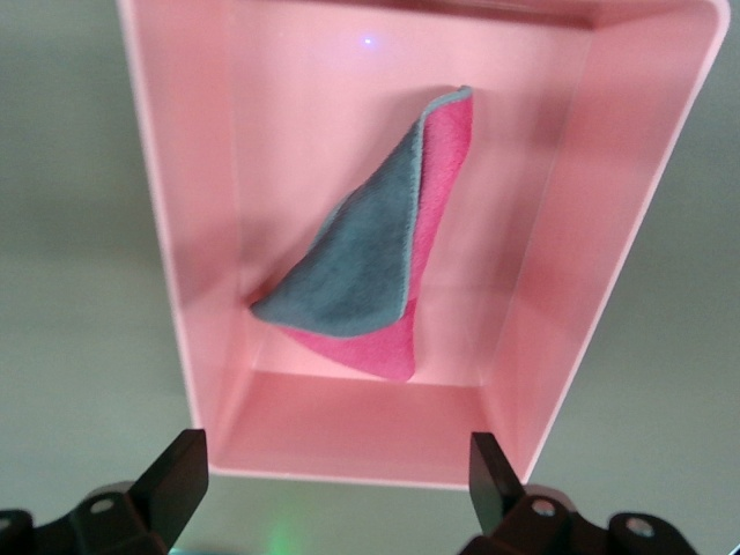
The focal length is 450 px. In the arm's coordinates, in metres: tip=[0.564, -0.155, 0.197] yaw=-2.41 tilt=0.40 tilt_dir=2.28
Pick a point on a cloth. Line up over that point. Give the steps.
Cloth: pixel (370, 272)
Spot straight below the gripper: (356, 244)
Error right in the image ≈ 0.010 m
Error up in the image ≈ -0.019 m
Image right, in the arm's axes = (cos(yaw), sin(yaw)) = (cos(-2.41), sin(-2.41)) = (-0.744, -0.668)
Image up, in the arm's axes = (-sin(yaw), cos(yaw)) = (0.668, -0.744)
Move = error right × image right + error up × image up = 0.010 × (-0.744, -0.668) + (-0.019) × (0.668, -0.744) = (-0.020, 0.007) m
New position = tip + move = (0.564, -0.155) + (-0.020, 0.007) = (0.544, -0.148) m
Length of the move = √((-0.020)² + 0.007²) = 0.021 m
Lined up already (within 0.02 m)? 0.021 ≥ 0.02, so no
